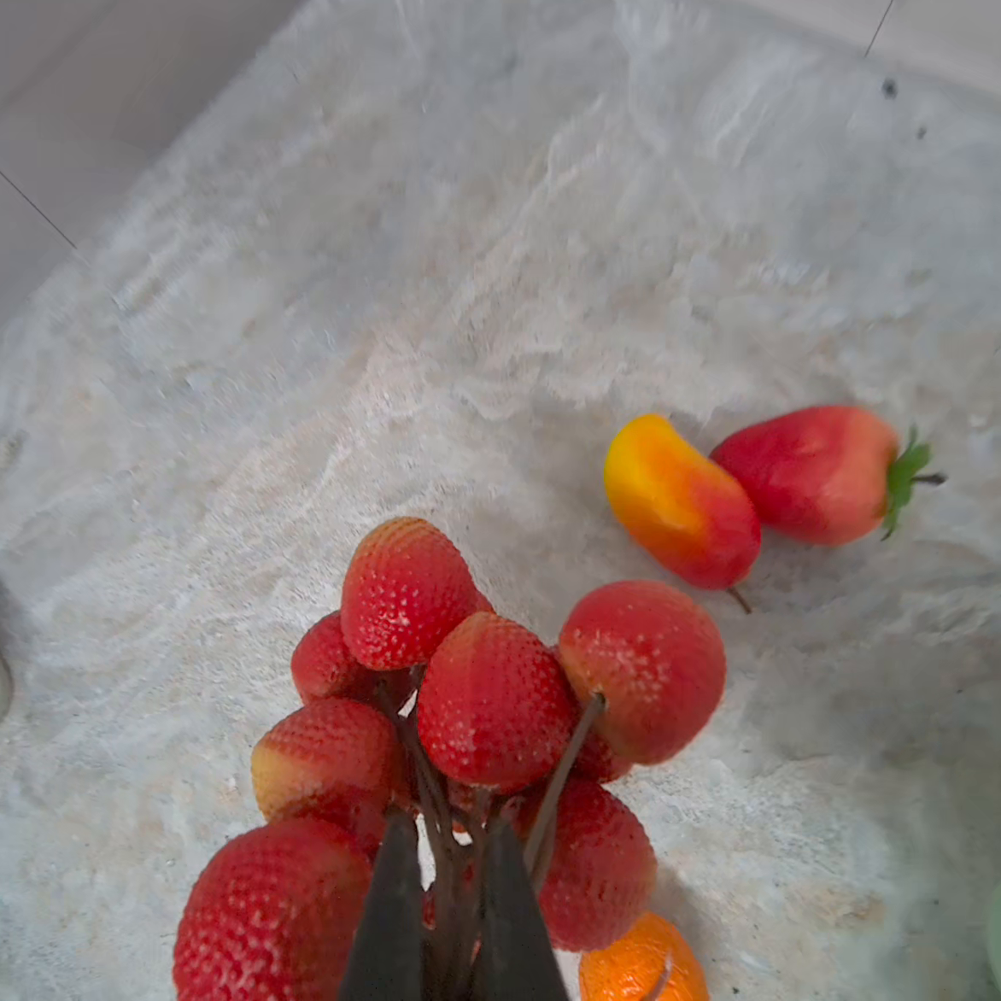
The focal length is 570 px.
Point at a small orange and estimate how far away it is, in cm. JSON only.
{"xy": [612, 967], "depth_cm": 21.7}
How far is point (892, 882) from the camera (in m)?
0.23
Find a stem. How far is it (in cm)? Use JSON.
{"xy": [595, 704], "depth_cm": 10.6}
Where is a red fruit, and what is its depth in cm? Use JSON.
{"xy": [276, 899], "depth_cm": 8.6}
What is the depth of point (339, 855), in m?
0.09
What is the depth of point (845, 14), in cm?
35.0
